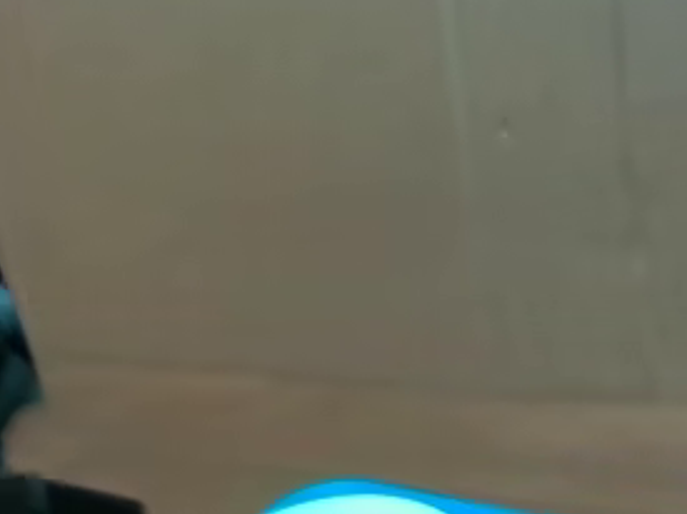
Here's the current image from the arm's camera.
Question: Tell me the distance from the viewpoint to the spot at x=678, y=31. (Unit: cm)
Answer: roughly 55.9 cm

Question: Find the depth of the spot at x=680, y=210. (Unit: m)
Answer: roughly 0.591 m

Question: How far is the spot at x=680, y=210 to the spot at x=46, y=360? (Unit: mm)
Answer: roughly 793 mm

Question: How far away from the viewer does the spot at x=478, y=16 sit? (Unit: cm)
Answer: roughly 63.7 cm

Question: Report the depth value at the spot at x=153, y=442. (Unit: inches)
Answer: roughly 29.3 in

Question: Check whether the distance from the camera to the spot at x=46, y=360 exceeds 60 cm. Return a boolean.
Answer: true

